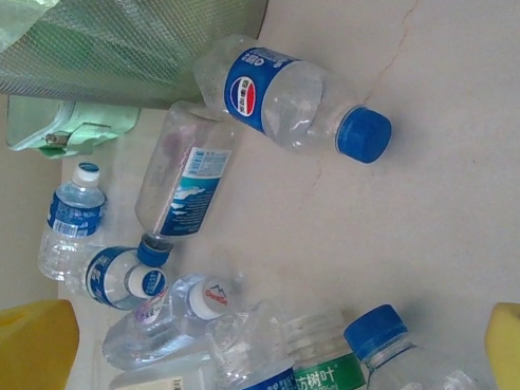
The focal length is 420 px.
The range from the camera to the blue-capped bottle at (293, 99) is 249 mm.
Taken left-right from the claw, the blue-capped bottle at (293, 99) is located 7 mm right.
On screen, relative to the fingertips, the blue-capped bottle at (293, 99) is higher.
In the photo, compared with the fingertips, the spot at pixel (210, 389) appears lower.
